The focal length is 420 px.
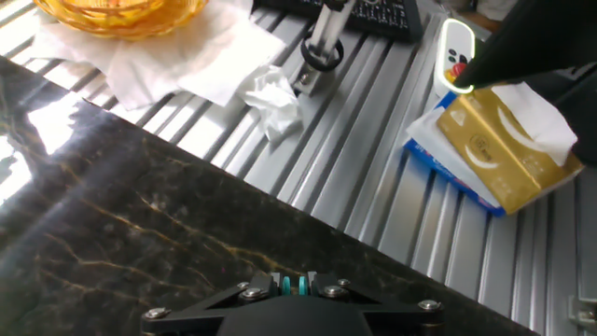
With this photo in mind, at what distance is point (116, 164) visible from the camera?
412mm

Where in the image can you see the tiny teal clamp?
(298, 282)

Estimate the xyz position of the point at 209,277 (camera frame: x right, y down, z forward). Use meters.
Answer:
(-0.082, 0.101, 0.375)

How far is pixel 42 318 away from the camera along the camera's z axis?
1.063ft

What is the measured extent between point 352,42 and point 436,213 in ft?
0.947

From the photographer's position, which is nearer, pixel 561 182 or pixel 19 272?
pixel 19 272

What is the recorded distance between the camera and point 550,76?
0.715 meters

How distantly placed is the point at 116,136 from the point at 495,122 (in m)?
0.398

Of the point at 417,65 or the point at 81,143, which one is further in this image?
the point at 417,65

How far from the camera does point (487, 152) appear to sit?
46.1cm

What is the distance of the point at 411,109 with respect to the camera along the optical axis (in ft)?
1.905

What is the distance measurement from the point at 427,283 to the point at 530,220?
0.187 meters

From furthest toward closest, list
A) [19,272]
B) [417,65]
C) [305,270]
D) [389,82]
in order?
[417,65]
[389,82]
[305,270]
[19,272]

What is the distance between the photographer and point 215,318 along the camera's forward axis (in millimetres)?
115

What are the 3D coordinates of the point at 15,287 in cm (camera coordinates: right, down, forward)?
(-22.4, 9.6, 33.1)

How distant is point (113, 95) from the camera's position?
1.500ft

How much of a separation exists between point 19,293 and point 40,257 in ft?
0.103

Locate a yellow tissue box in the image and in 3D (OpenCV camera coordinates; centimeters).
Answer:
(498,140), at (20.8, -2.5, 44.7)

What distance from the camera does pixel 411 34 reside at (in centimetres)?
65.3
